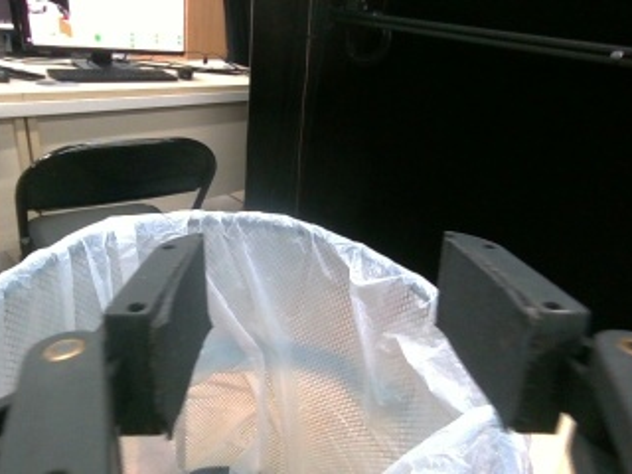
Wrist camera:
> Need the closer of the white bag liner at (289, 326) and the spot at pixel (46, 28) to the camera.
The white bag liner at (289, 326) is nearer the lens.
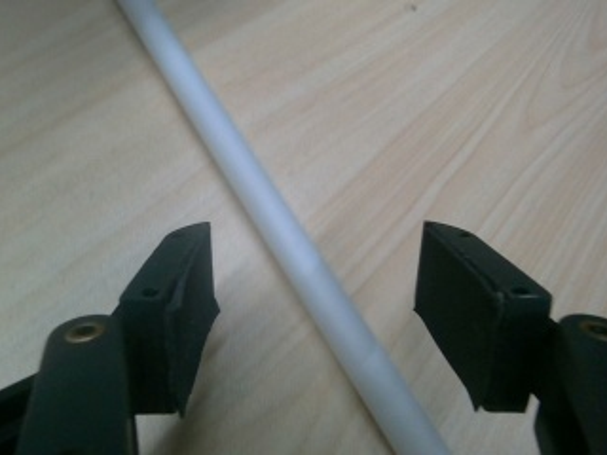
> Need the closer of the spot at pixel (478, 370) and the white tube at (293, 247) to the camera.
The spot at pixel (478, 370) is nearer the lens.
